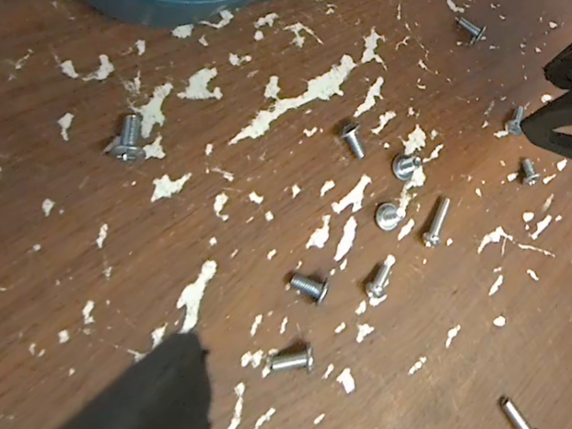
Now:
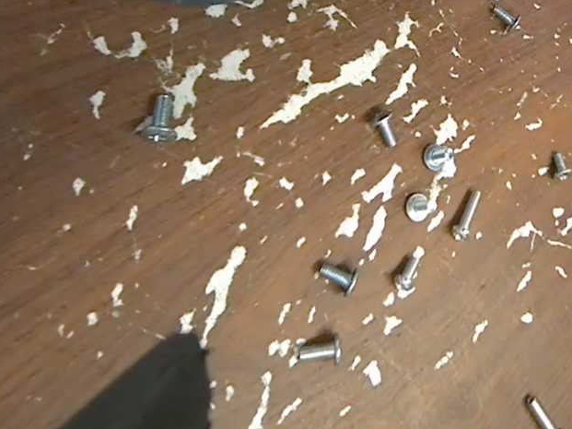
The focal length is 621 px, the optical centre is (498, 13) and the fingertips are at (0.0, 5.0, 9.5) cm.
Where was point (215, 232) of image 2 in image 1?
[186, 247]
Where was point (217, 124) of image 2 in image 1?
[186, 141]
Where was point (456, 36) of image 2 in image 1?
[422, 48]
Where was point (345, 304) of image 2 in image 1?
[317, 314]
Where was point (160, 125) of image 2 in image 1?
[129, 145]
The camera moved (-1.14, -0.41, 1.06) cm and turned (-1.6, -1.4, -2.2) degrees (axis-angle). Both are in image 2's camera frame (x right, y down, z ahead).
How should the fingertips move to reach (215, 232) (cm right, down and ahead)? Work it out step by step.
Match in image 1: (186, 247)
Lens distortion: small
Corrected for the turn = (186, 247) rotated by (1.6, 1.4, 2.2) degrees = (199, 213)
Parallax in y = 213 - 232 = -19 px
Pixels from centre = 213 - 13 = 200 px
Depth = (focal length * move down - pixels from centre * move ahead) / parallax = (621 * (-0.41) - 200 * 1.06) / (-19) = (-254.61 - 212) / (-19) = -466.61 / (-19) = 24.6 cm
Right of the camera ~ -11.2 cm
Down from the camera ~ 8.1 cm
From the fingertips = (right, down, depth) - fingertips = (-11.2, 8.1, 24.6) - (0.0, 5.0, 9.5) = (-11.2, 3.1, 15.1) cm
Would the fingertips close on that exact spot? no
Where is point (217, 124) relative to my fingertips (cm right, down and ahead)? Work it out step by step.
Match in image 1: (186, 141)
Lens distortion: small
Corrected for the turn = (186, 141) rotated by (1.6, 1.4, 2.2) degrees = (202, 110)
Parallax in x = 202 - 217 = -15 px
Pixels from centre = 202 - 498 = -296 px
Depth = (focal length * move right - pixels from centre * move ahead) / parallax = (621 * (-1.14) - (-296) * 1.06) / (-15) = (-707.94 - (-313.76)) / (-15) = -394.18 / (-15) = 26.3 cm
Right of the camera ~ -11.9 cm
Down from the camera ~ 4.4 cm
From the fingertips = (right, down, depth) - fingertips = (-11.9, 4.4, 26.3) - (0.0, 5.0, 9.5) = (-11.9, -0.6, 16.8) cm
Would the fingertips close on that exact spot? no
